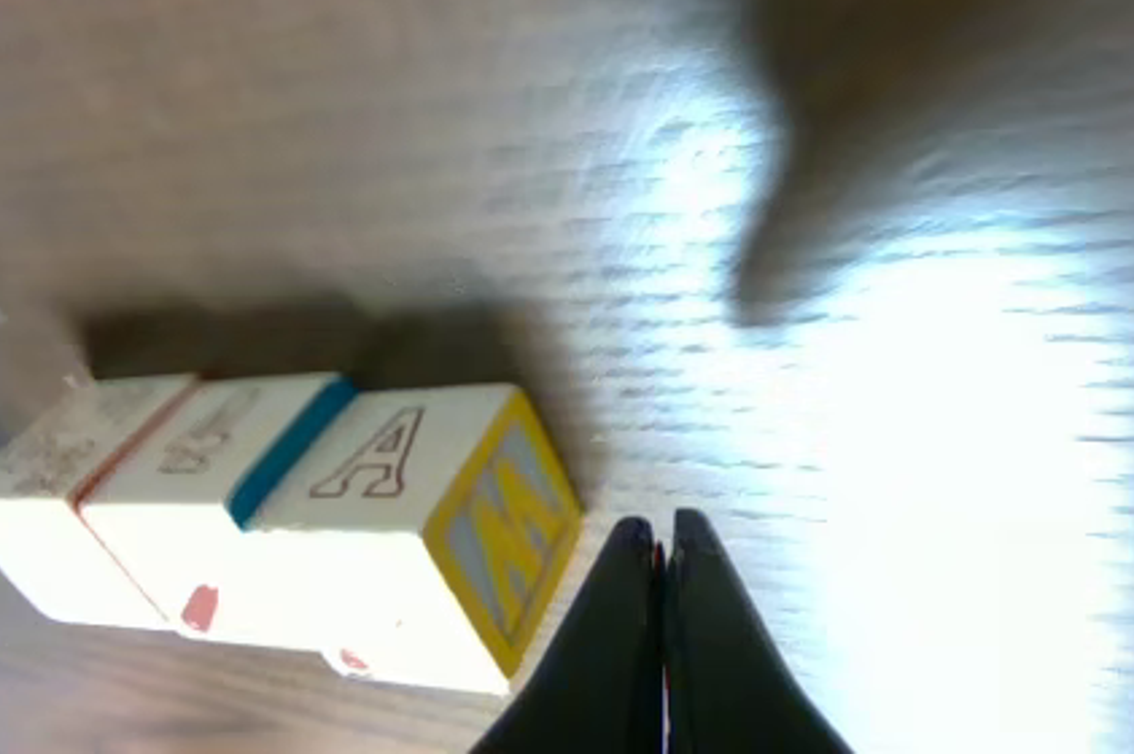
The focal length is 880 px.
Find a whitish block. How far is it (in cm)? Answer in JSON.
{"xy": [17, 499], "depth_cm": 12.7}
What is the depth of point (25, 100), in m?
0.124
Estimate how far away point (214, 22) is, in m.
0.107
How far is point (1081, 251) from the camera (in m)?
0.089
